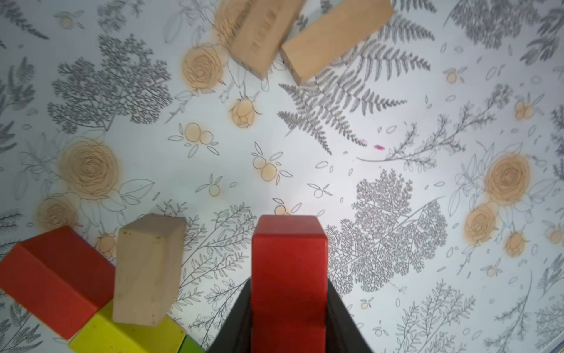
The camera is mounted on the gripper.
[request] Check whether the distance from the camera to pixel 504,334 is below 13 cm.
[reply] No.
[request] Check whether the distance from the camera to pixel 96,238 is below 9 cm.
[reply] No.
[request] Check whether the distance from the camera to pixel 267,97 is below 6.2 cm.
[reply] No.
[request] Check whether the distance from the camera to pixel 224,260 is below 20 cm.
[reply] Yes.
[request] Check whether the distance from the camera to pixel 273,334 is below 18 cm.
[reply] Yes.
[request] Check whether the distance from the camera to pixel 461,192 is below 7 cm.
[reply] No.
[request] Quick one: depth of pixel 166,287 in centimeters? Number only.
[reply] 13.1
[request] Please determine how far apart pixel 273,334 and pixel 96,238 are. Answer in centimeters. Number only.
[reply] 15.5
